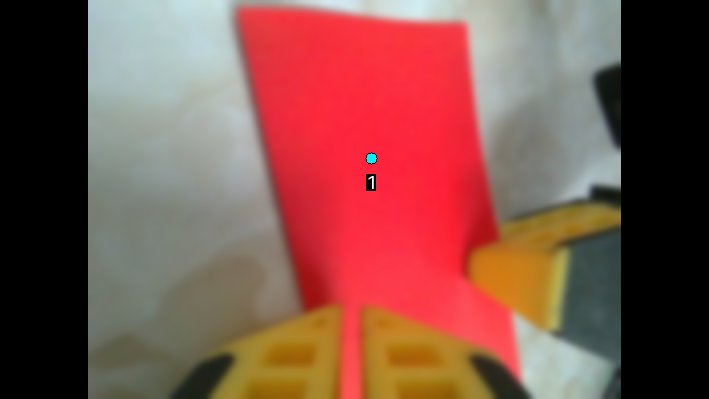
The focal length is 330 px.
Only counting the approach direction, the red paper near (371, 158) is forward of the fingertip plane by 32 millimeters.
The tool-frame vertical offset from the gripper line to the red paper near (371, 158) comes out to 38 millimeters up.
